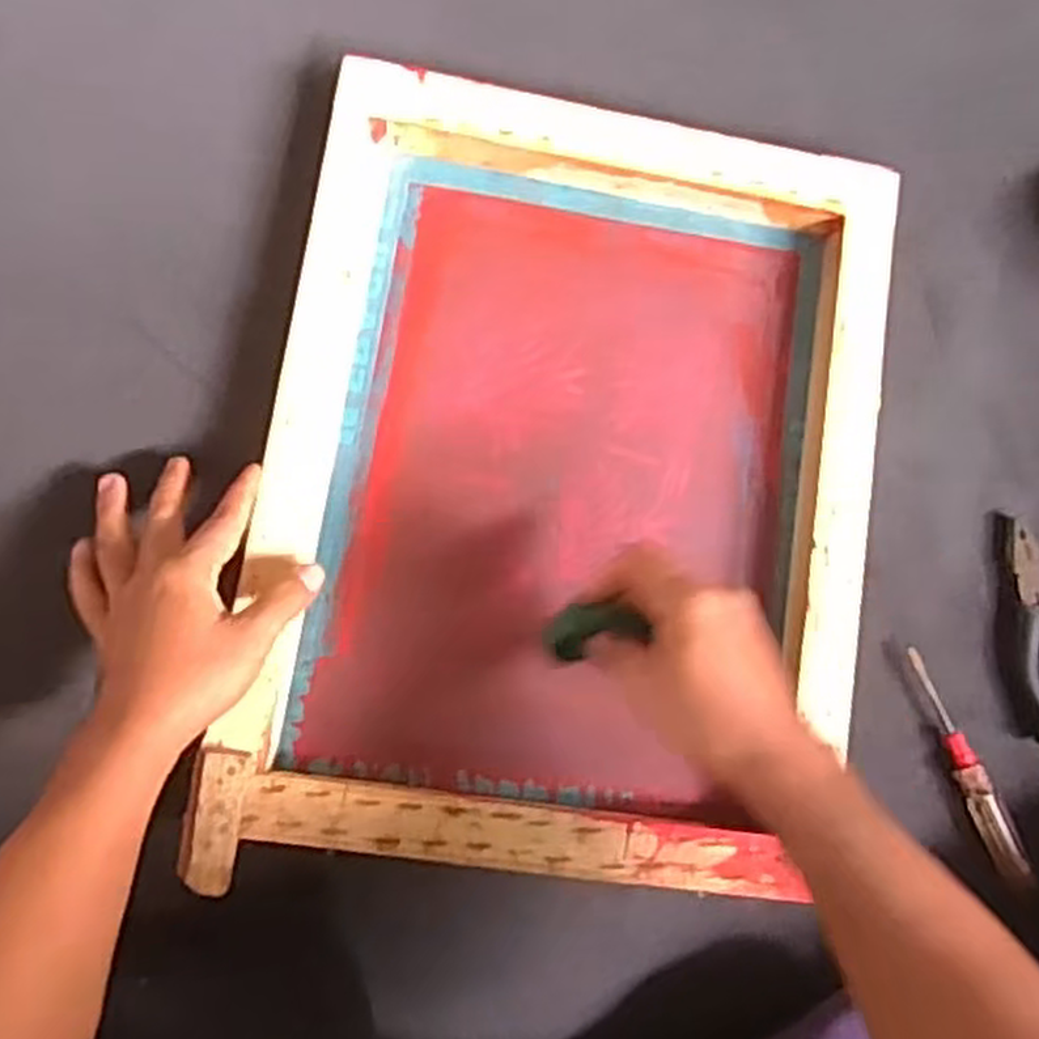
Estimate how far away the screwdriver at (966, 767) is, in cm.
63.9
